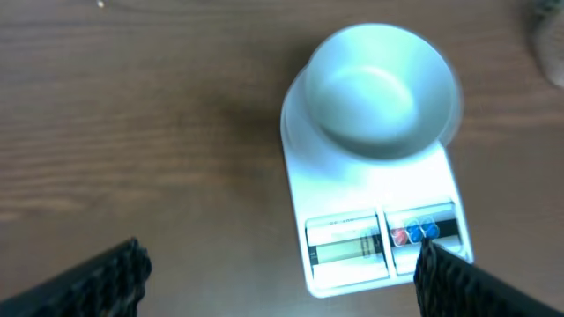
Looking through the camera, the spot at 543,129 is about 30.2 cm away.
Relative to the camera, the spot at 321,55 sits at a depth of 22.8 cm.
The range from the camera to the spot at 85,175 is 27.9 cm.
